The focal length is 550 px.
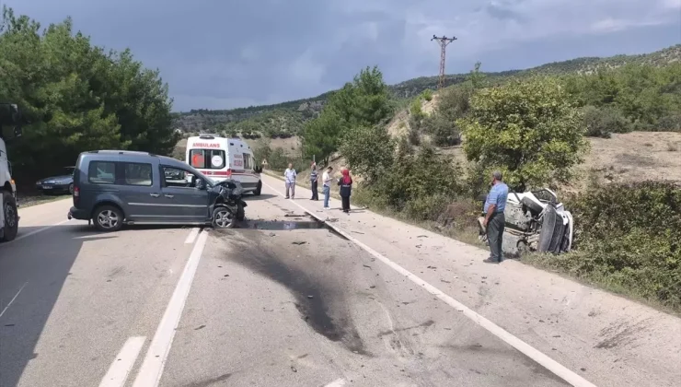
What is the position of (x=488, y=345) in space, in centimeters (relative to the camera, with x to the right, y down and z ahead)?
(152, 156, 573)

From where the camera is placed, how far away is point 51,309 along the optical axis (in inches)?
264

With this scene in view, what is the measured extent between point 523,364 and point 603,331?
1.74m

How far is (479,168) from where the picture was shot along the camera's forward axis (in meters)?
17.9

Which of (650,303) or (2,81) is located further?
(2,81)

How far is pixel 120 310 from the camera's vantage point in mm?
6699

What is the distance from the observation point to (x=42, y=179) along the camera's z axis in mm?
32688

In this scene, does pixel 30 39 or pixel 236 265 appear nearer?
pixel 236 265

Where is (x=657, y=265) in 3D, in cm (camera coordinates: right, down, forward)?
(493, 112, 862)

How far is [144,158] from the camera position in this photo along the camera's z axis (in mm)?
13719

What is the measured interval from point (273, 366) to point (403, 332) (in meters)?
1.72

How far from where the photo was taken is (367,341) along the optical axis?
18.9ft

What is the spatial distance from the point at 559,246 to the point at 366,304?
17.1 ft

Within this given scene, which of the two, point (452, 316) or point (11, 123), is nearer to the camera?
point (452, 316)

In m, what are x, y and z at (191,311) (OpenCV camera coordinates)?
(-1.78, 1.42, 6.64)

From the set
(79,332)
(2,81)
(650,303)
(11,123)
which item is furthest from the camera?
(2,81)

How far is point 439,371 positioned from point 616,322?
2.99m

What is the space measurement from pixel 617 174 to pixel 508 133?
35.8ft

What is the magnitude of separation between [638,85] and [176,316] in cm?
5348

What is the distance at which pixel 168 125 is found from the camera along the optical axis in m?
50.6

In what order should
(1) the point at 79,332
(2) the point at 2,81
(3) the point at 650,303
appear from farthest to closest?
(2) the point at 2,81 > (3) the point at 650,303 > (1) the point at 79,332

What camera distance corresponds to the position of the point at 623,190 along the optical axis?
10.4 meters

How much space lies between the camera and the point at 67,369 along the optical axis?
190 inches
